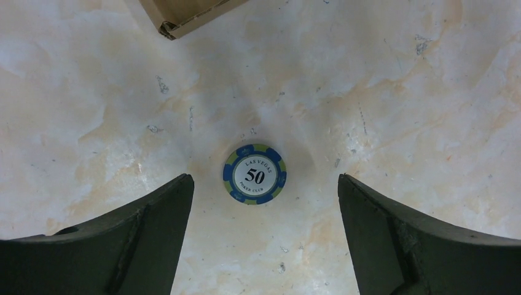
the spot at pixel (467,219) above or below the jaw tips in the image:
below
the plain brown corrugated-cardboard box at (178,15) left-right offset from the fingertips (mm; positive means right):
-45
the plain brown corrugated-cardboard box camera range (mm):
137
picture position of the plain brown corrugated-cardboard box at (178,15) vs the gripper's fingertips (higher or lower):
higher
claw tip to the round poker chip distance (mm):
19
